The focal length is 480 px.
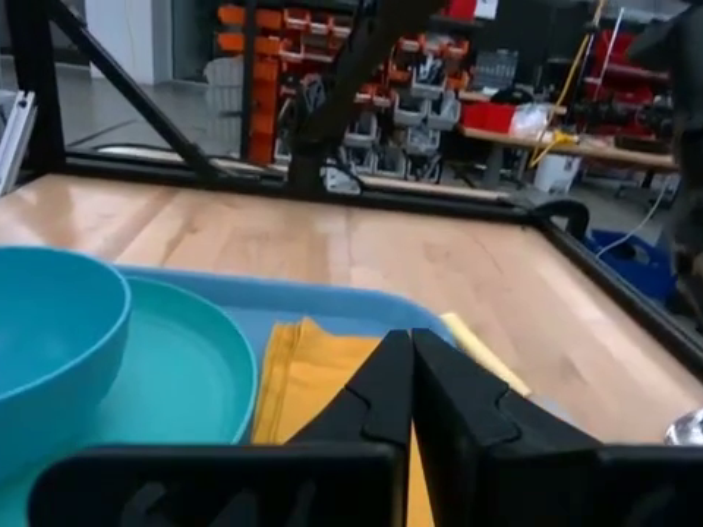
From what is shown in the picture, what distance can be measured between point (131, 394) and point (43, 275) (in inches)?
3.57

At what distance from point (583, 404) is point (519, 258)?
0.939 ft

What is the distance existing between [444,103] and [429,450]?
2.300 metres

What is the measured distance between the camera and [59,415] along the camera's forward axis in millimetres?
206

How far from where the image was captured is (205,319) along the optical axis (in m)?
0.343

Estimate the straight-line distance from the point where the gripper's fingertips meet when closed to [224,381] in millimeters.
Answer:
227

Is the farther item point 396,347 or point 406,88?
point 406,88

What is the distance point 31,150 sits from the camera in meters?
0.643

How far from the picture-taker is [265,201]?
68.6cm

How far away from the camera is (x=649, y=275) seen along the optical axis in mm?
2581

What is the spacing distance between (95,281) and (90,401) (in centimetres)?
8.5

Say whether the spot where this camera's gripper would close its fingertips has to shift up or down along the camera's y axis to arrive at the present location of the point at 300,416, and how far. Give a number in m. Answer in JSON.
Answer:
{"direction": "down", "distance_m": 0.076}

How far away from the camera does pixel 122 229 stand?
53.5cm

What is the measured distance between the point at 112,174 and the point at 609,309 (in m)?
0.670

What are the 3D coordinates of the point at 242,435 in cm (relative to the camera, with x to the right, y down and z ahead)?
(-5.5, 8.8, 24.2)

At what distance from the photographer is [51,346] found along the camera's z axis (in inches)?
11.45

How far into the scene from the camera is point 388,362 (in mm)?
85

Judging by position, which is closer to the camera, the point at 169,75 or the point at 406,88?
the point at 406,88

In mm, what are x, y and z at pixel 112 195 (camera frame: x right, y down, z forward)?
(-313, -89, 623)

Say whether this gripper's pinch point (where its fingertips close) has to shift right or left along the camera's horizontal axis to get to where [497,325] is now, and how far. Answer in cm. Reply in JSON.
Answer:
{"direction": "right", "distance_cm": 12.7}

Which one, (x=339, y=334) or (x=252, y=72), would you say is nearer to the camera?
(x=339, y=334)

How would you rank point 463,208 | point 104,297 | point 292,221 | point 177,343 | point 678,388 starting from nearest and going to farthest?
point 104,297, point 177,343, point 678,388, point 292,221, point 463,208

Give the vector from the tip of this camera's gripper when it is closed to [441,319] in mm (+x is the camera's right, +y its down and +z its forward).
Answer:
(63, 29, 289)

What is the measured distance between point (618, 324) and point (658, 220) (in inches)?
137.31

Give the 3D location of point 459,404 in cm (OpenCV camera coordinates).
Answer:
(1.6, 2.1, 6.9)

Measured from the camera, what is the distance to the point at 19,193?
587mm

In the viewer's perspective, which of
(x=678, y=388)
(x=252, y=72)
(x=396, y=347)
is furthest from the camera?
(x=252, y=72)
